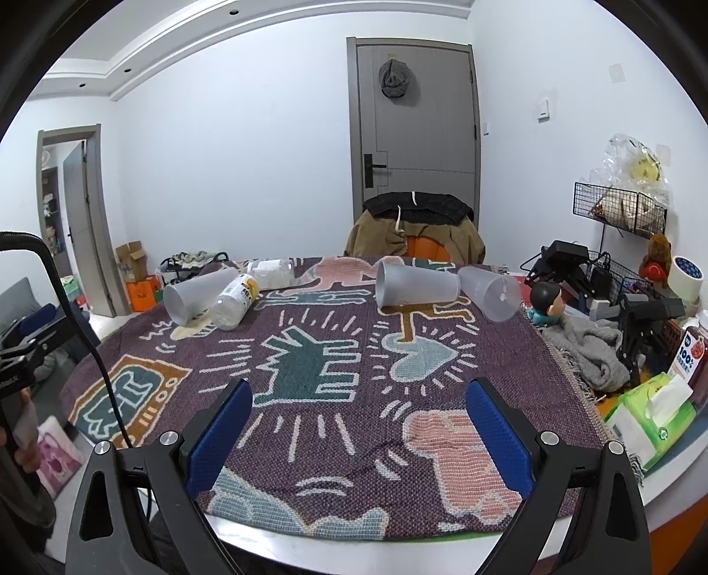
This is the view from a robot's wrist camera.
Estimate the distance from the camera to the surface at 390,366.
358 mm
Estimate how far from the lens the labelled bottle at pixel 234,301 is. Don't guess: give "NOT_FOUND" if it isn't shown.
441 mm
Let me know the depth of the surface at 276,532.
158 mm
